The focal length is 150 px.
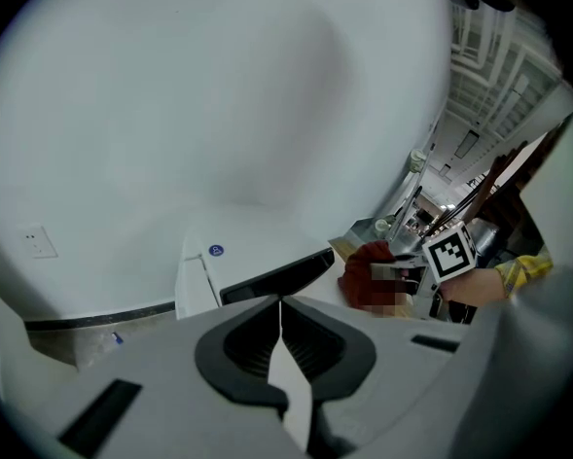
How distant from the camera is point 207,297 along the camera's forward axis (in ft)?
0.53

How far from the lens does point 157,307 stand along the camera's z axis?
40.0 centimetres

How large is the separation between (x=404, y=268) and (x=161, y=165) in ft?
1.50

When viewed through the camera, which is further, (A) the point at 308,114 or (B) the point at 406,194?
(B) the point at 406,194

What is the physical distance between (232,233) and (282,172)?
22.9cm

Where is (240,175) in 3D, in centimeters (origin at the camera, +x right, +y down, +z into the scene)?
(-10.3, -12.3, 31.2)

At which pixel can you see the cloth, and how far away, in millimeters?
(363, 272), 290 millimeters

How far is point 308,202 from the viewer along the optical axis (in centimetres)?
57.0

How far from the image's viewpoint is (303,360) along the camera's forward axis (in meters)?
0.08

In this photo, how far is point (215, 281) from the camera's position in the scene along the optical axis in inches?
6.82

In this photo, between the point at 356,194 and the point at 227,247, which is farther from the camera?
the point at 356,194

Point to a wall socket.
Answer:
(37,240)

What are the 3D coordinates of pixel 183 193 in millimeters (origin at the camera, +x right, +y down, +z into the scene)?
(-206, -73, 251)

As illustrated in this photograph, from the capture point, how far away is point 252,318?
0.239 feet

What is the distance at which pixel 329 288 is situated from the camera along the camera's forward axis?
0.975 feet

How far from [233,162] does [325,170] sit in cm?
33.8

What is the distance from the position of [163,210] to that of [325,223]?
29.86 inches

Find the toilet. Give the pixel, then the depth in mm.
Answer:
(252, 262), 220 mm

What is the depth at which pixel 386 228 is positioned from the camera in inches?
51.77

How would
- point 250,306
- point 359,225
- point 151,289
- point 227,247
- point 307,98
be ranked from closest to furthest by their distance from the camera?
point 250,306 → point 227,247 → point 307,98 → point 151,289 → point 359,225
